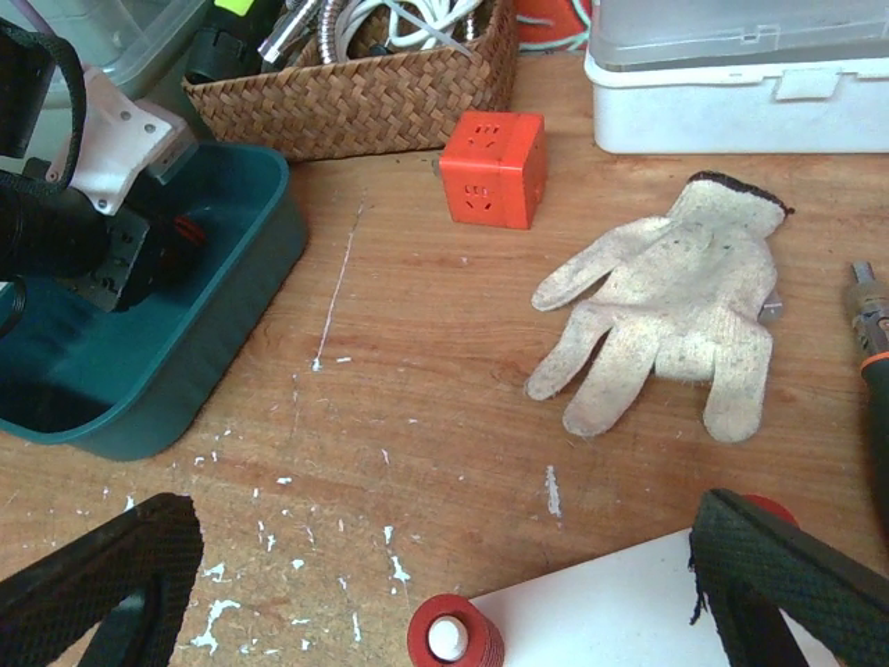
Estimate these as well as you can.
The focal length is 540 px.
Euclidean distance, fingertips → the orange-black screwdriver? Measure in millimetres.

The orange-black screwdriver is 310 millimetres away.

